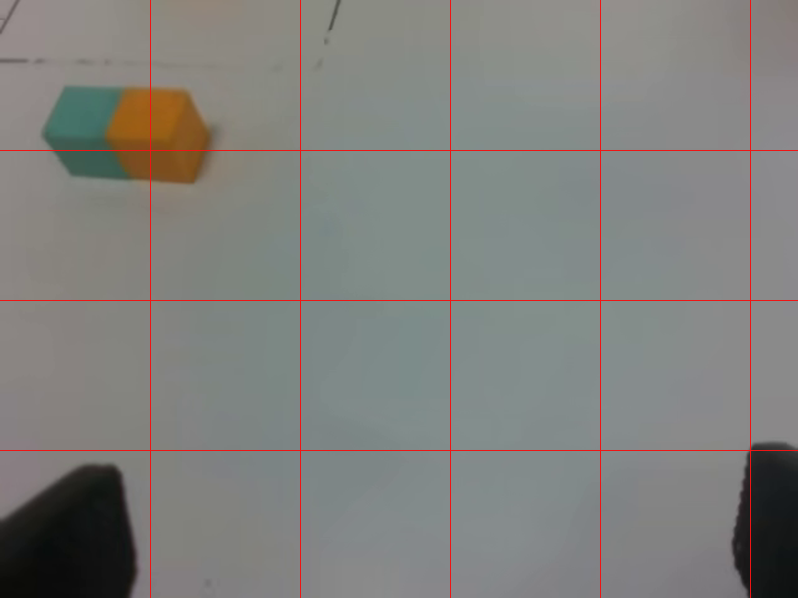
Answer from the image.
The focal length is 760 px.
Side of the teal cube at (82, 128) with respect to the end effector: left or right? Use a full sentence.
In the photo, the teal cube at (82, 128) is found to the left of the gripper.
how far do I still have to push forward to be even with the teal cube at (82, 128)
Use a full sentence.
The gripper's remaining advance to be level with the teal cube at (82, 128) is 0.338 metres.
